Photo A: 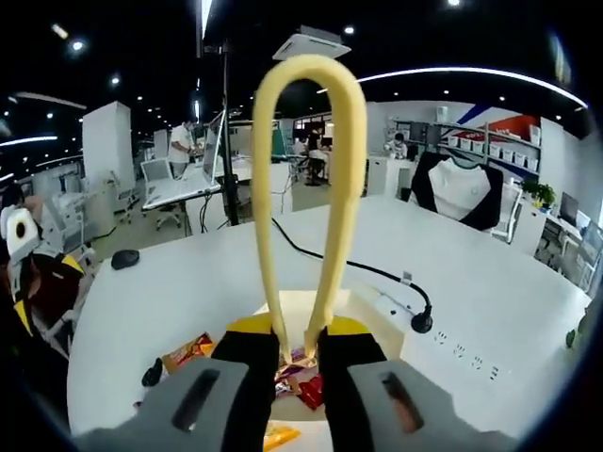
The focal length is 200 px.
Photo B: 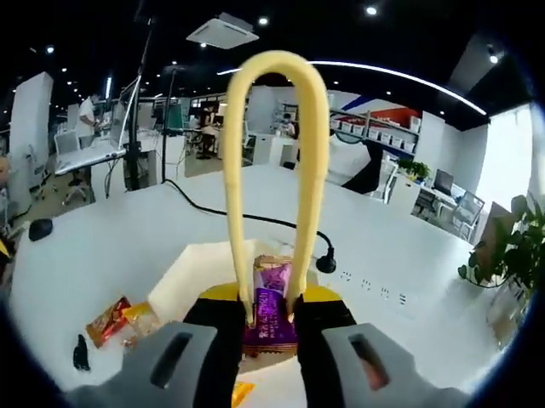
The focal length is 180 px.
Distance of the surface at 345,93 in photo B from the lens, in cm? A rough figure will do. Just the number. 404
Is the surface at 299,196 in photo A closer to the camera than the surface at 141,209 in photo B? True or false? False
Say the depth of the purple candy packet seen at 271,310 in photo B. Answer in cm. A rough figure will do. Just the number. 10
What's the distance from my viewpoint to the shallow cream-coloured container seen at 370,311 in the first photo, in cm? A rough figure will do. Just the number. 25
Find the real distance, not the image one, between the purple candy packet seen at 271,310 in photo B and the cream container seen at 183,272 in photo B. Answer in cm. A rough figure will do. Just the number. 16
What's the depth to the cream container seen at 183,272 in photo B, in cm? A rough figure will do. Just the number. 21
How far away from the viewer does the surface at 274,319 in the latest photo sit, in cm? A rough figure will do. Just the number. 9
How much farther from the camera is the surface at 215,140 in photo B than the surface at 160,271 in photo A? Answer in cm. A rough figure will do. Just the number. 362
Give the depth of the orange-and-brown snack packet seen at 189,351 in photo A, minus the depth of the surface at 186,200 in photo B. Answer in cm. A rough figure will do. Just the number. -25
